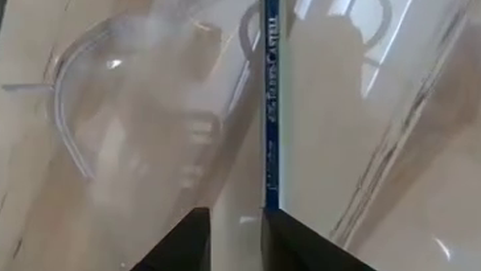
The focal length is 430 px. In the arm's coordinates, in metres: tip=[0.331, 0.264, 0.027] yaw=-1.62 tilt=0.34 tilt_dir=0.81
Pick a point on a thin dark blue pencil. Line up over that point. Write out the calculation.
Thin dark blue pencil: pixel (272, 70)
Where the gripper would land: (258, 192)
Error right in the picture ≈ 0.004 m
Error up in the picture ≈ 0.039 m
Picture right, in the arm's axes = (cos(yaw), sin(yaw)) = (cos(-1.62), sin(-1.62)) = (-0.049, -0.999)
Picture up, in the arm's axes = (-sin(yaw), cos(yaw)) = (0.999, -0.049)
Move = error right × picture right + error up × picture up = 0.004 × (-0.049, -0.999) + 0.039 × (0.999, -0.049) = (0.039, -0.006) m
New position = tip + move = (0.331, 0.264) + (0.039, -0.006) = (0.370, 0.258) m
Distance to move = √(0.039² + (-0.006)²) = 0.039 m
Lined up to begin with (within 0.02 m)? 0.039 ≥ 0.02, so no
